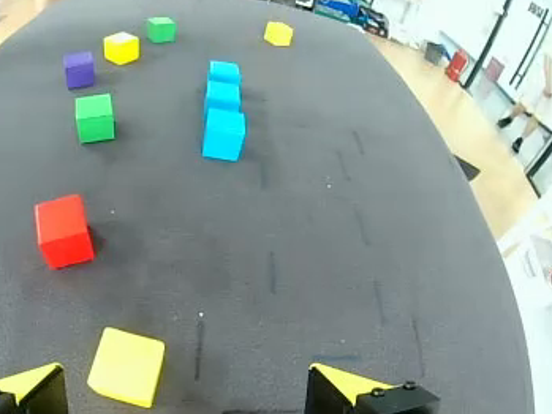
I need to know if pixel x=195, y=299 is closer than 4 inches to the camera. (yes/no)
No
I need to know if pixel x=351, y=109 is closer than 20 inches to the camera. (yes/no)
Yes
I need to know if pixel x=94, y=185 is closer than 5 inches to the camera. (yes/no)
No
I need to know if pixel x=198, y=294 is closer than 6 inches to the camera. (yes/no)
No
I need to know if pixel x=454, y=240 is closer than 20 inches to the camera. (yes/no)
Yes
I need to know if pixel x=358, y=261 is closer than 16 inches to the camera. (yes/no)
Yes
